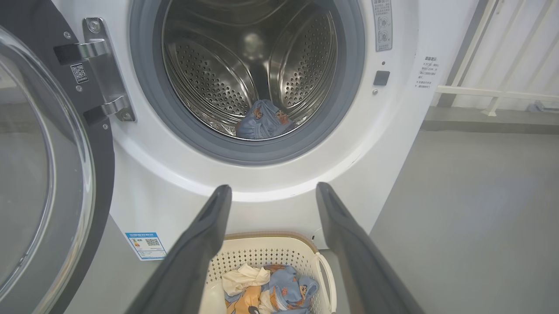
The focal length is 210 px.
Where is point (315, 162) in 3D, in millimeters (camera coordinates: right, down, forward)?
(69, 20, 406)

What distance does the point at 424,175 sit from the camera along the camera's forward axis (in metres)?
0.85

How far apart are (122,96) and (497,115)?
192.7 centimetres

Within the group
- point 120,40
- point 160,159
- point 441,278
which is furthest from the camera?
point 441,278

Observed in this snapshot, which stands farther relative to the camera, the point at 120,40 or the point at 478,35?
the point at 478,35

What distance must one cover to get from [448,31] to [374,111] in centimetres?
14.7

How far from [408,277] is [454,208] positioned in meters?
0.37

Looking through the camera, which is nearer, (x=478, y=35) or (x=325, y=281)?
(x=325, y=281)

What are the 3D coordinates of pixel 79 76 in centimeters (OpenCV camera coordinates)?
(-22.3, -8.6, 22.7)

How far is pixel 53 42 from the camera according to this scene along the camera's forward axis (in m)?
0.19

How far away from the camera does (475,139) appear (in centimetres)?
113.4

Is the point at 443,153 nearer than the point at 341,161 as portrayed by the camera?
No

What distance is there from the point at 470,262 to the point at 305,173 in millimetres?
537

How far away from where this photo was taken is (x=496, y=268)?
52.9cm

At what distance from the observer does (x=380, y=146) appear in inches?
15.04

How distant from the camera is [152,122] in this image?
0.33 metres

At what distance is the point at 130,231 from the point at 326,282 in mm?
410

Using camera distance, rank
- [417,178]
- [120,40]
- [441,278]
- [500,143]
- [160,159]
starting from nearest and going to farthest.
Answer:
[120,40]
[160,159]
[441,278]
[417,178]
[500,143]

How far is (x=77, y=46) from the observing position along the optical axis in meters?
0.22

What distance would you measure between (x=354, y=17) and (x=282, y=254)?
467 mm

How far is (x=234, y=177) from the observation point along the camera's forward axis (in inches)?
16.03

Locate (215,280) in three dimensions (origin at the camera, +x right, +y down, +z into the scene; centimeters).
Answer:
(-14.0, 28.3, 46.6)

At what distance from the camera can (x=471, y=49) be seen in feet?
3.66
